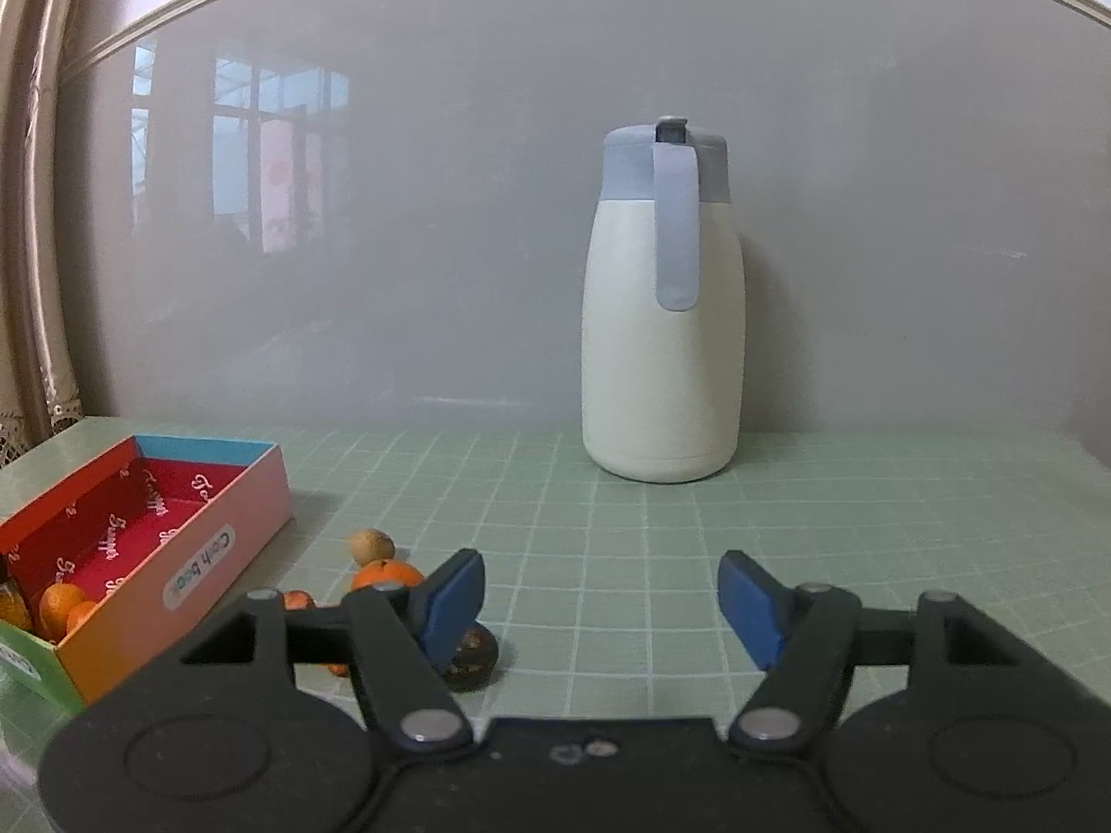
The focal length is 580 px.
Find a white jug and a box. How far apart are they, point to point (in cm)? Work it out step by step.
White jug: pixel (663, 334), depth ≈ 40.5 cm
Box: pixel (192, 563), depth ≈ 26.3 cm
Gap across the image ≈ 31.5 cm
Depth gap = 40.5 − 26.3 = 14.2 cm
Total distance = √(gap across the image² + depth gap²) = √(31.5² + 14.2²) = 34.6 cm
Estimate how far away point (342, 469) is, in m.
0.467
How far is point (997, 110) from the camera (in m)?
0.428
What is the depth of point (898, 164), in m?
0.465
